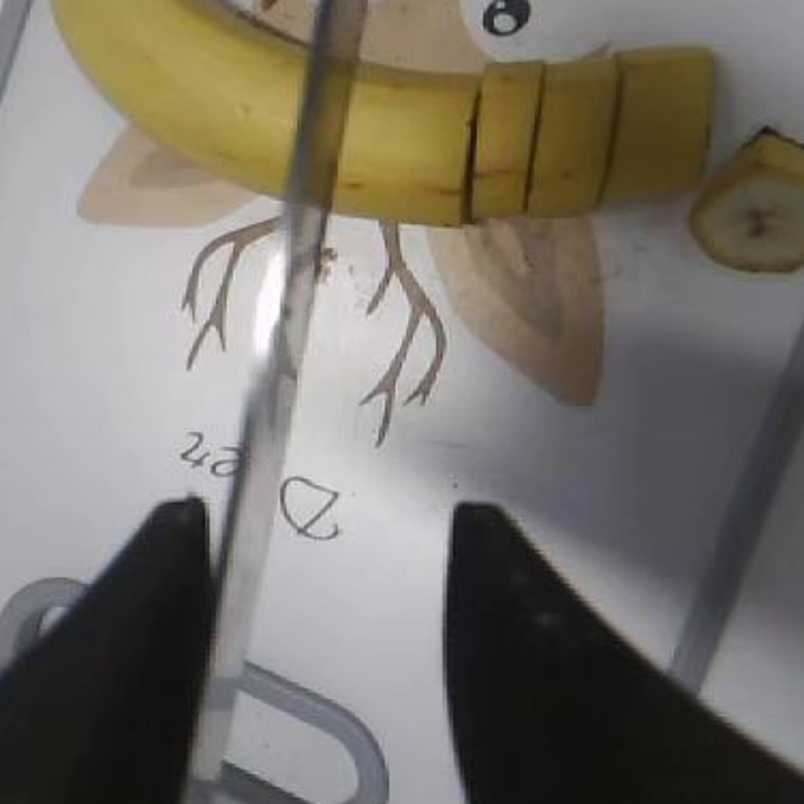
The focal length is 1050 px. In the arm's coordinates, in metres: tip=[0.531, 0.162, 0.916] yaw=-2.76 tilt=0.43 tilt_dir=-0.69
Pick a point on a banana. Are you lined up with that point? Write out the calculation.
Banana: at (770, 210)
Spot straight below the gripper: (437, 440)
Error right in the picture ≈ 0.071 m
Error up in the picture ≈ 0.052 m
Picture right, in the arm's axes = (cos(yaw), sin(yaw)) = (cos(-2.76), sin(-2.76)) = (-0.928, -0.372)
Picture up, in the arm's axes = (-sin(yaw), cos(yaw)) = (0.372, -0.928)
Move = error right · picture right + error up · picture up = 0.071 · (-0.928, -0.372) + 0.052 · (0.372, -0.928) = (-0.047, -0.075) m
New position = tip + move = (0.531, 0.162) + (-0.047, -0.075) = (0.484, 0.087) m
Distance to move = √((-0.047)² + (-0.075)²) = 0.089 m
Lined up (within 0.02 m)? 0.089 ≥ 0.02, so no
